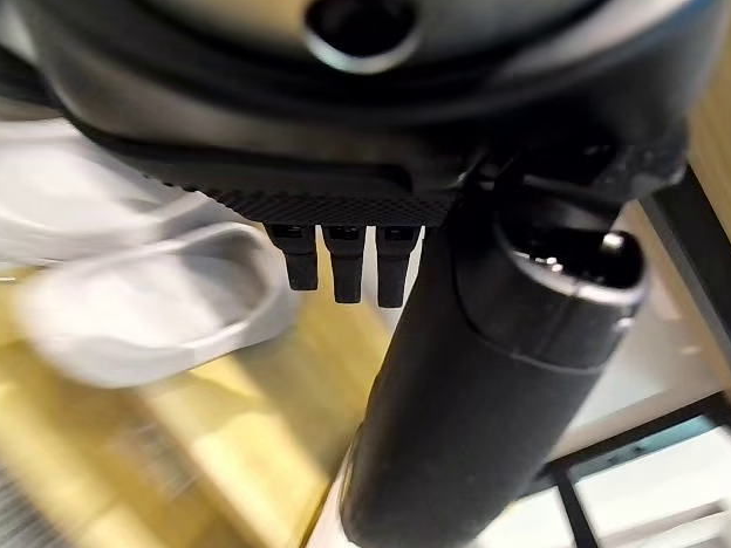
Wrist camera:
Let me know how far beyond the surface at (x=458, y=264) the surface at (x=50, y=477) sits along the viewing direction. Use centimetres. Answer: My estimate is 12.4 centimeters.
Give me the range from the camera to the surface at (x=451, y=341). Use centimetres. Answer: 6.8 centimeters or so.
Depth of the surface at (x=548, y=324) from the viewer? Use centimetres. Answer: Maybe 5.9 centimeters.
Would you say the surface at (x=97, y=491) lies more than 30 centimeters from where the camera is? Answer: no
